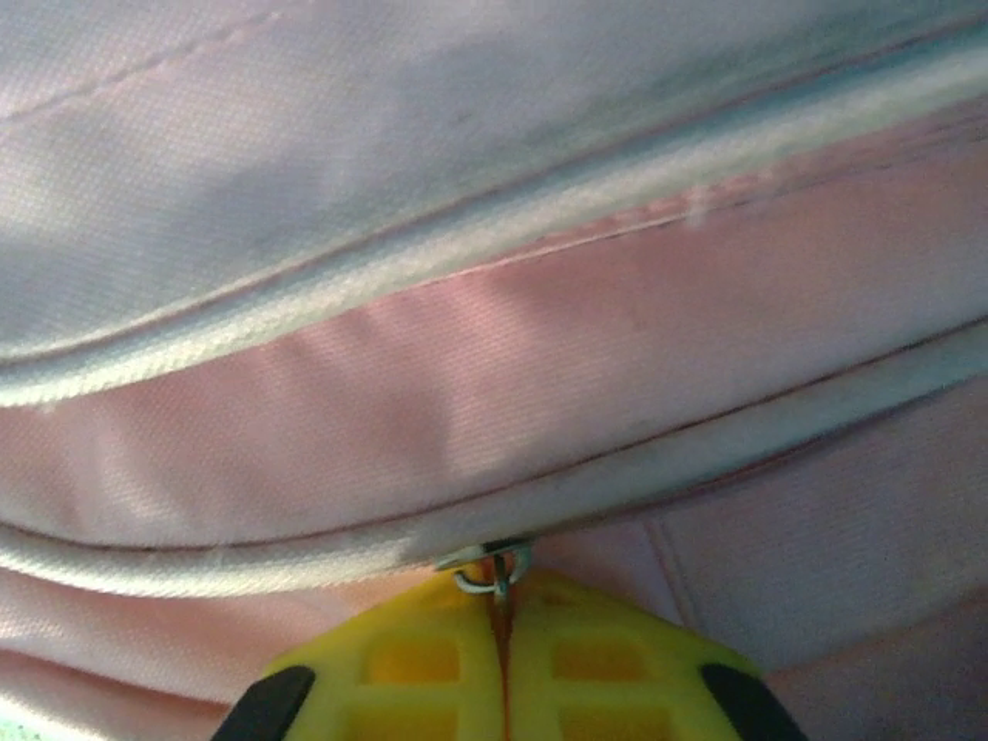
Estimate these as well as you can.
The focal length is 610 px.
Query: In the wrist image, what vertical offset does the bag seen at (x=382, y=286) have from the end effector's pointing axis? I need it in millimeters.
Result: Up 51 millimetres.
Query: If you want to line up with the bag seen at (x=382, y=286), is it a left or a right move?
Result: Left.
